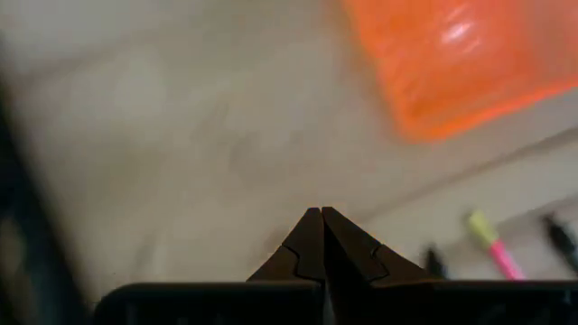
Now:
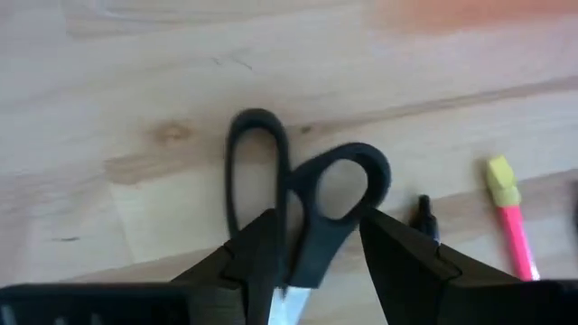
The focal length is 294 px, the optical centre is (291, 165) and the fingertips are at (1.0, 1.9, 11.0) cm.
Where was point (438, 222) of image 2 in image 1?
[446, 259]
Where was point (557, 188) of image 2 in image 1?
[530, 223]
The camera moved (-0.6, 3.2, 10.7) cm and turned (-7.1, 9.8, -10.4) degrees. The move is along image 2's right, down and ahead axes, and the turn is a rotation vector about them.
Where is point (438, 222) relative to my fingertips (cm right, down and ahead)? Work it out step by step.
Same point in image 1: (446, 259)
Lens distortion: small
Without the rotation = (446, 259) rotated by (7.1, -9.8, 10.4) degrees = (369, 235)
Parallax in x = 369 − 438 = -69 px
Pixels from centre = 369 − 291 = 78 px
Depth = (focal length × move right − pixels from centre × move ahead) ÷ parallax = (294 × (-0.6) − 78 × 10.7) ÷ (-69) = (-176.4 − 834.6) ÷ (-69) = -1011 ÷ (-69) = 14.7 cm
Right of the camera = (x − centre x) × depth ÷ focal length = (438 − 291) × 14.7 ÷ 294 = 7.4 cm
Down from the camera = (y − centre y) × depth ÷ focal length = (222 − 165) × 14.7 ÷ 294 = 2.9 cm
Offset = (right, down, depth) − fingertips = (7.4, 2.9, 14.7) − (1.0, 1.9, 11.0) = (6.4, 1.0, 3.7) cm
Between the fingers? no
